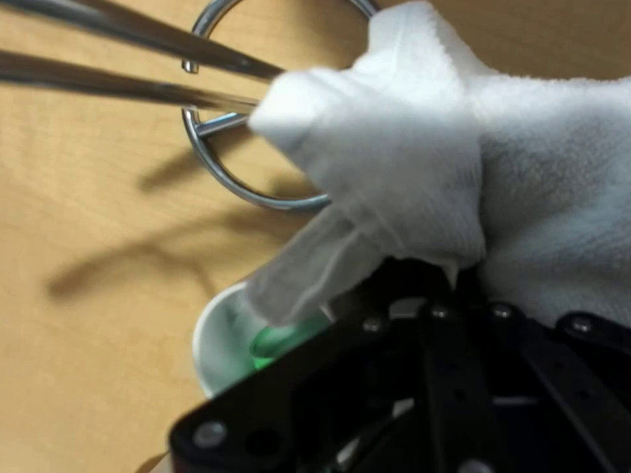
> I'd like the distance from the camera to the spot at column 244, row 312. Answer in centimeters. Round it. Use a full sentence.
From where the picture was taken, the spot at column 244, row 312 is about 26 cm away.
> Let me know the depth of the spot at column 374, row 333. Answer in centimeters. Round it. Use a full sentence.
By my estimate, the spot at column 374, row 333 is 12 cm from the camera.
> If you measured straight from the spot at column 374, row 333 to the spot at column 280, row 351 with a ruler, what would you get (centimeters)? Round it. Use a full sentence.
The 3D distance between the spot at column 374, row 333 and the spot at column 280, row 351 comes to 15 cm.
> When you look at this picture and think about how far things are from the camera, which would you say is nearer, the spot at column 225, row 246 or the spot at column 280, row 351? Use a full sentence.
Out of the spot at column 225, row 246 and the spot at column 280, row 351, closest to the camera is the spot at column 280, row 351.
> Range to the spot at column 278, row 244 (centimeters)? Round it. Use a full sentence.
The spot at column 278, row 244 has a depth from the camera of 30 cm.
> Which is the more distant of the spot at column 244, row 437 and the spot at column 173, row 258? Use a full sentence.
Between the spot at column 244, row 437 and the spot at column 173, row 258, the one lying at greater depth is the spot at column 173, row 258.
